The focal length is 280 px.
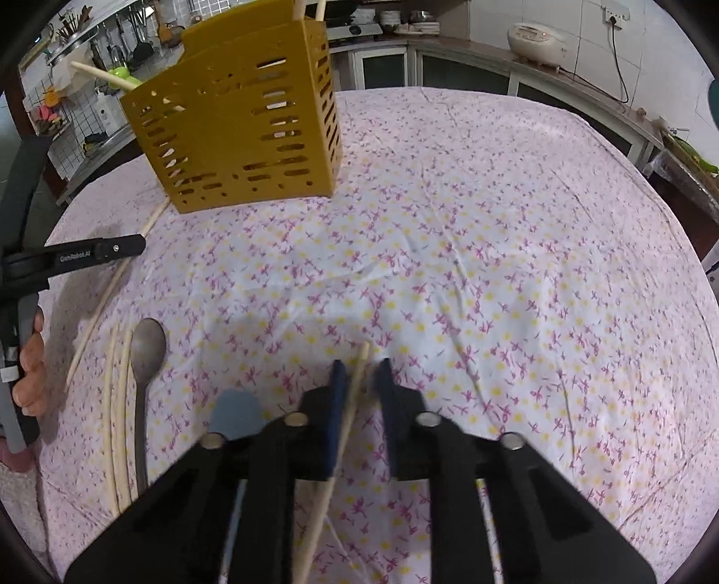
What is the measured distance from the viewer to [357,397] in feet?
0.398

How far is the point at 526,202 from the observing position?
0.591 feet

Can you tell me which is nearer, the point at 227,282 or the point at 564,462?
the point at 564,462

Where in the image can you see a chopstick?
(348,418)

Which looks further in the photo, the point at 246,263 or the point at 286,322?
the point at 246,263

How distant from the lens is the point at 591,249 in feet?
0.501

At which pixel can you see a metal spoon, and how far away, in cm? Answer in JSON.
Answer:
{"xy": [146, 351], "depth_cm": 13.2}

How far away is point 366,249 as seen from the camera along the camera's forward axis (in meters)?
0.166

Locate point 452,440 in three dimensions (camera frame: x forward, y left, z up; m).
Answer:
(0.068, -0.026, -0.041)

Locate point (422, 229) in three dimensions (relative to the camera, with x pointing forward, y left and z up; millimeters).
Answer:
(171, -40, 42)

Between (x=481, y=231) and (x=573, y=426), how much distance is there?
5.22 inches

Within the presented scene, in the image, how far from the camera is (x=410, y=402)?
89mm

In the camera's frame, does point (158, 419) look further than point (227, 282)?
No

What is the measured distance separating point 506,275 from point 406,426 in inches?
4.42

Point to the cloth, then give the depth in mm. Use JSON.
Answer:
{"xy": [472, 269], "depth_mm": 151}

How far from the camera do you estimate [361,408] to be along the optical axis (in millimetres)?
118

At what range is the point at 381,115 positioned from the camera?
10.63 inches

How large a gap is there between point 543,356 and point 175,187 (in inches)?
11.57

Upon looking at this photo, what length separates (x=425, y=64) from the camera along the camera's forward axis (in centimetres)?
90.8

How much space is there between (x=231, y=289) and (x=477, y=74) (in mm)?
1203
